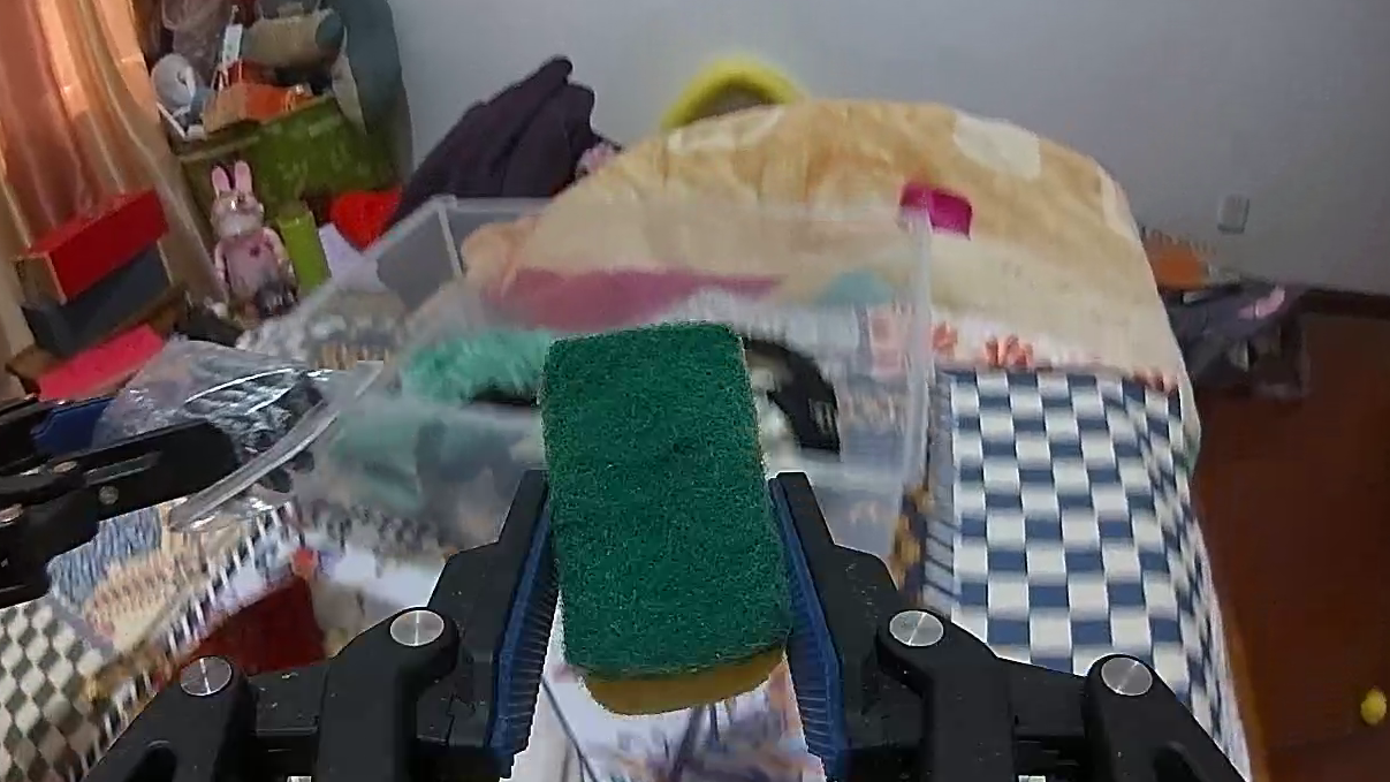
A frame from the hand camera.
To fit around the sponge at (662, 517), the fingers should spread 3 centimetres.
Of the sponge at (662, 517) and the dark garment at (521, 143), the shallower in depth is the sponge.
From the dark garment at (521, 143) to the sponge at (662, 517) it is 95 centimetres.
